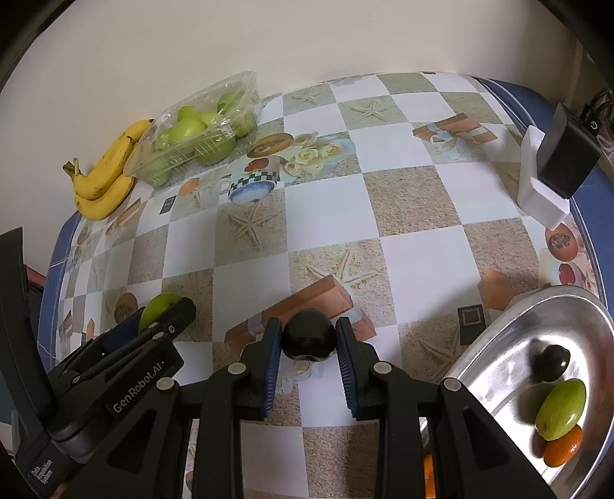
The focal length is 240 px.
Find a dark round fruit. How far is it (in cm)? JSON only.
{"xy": [307, 336], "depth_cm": 11.2}
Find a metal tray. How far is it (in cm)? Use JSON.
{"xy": [495, 368], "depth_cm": 10.1}
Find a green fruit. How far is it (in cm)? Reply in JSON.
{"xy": [163, 302], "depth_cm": 15.2}
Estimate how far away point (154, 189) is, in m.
0.265
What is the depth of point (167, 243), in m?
0.211
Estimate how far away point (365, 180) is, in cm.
17.7
